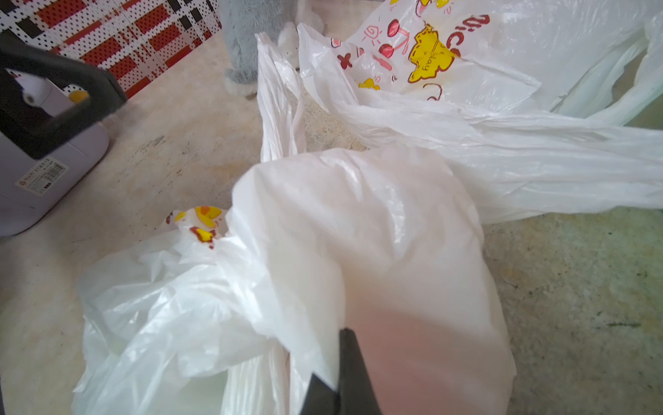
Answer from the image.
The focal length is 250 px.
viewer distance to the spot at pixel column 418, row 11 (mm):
328
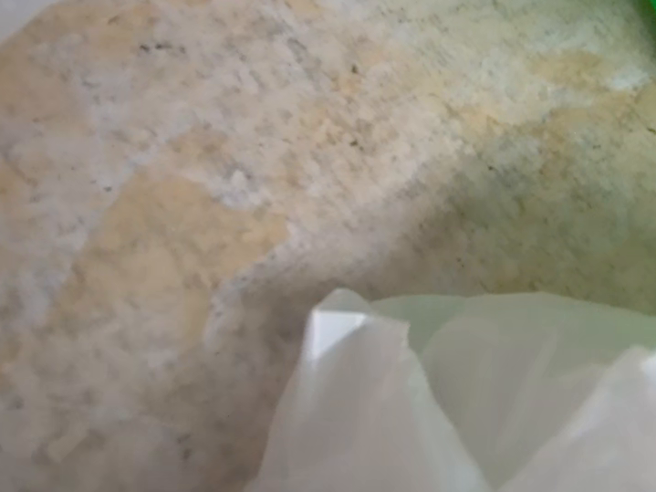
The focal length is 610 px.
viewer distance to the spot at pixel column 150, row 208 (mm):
128
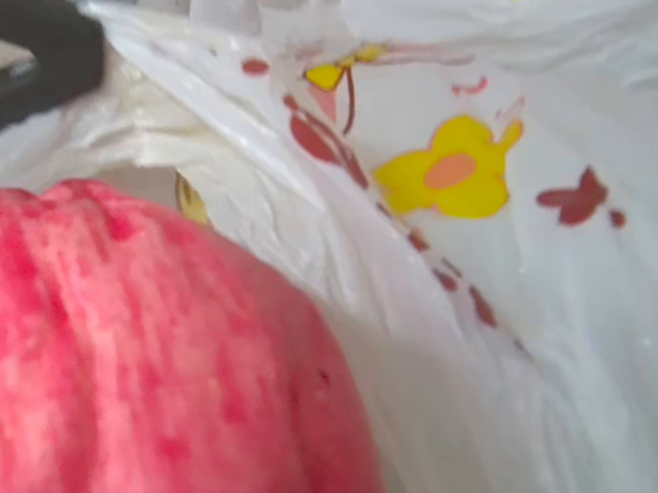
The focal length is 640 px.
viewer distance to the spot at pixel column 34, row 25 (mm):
130
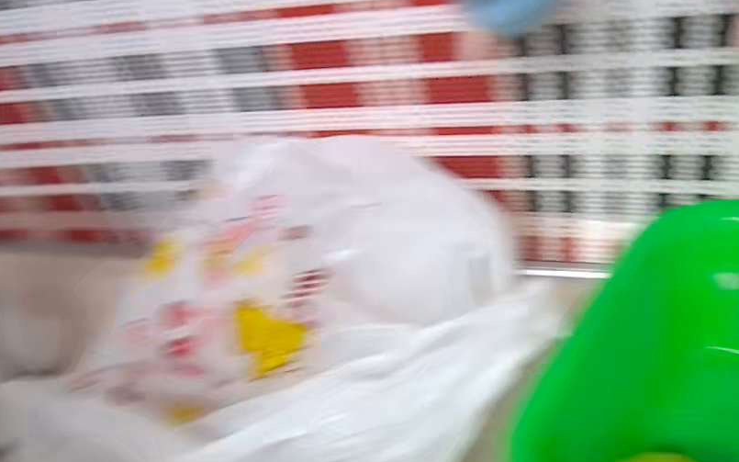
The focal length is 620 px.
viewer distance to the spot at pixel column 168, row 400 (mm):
494
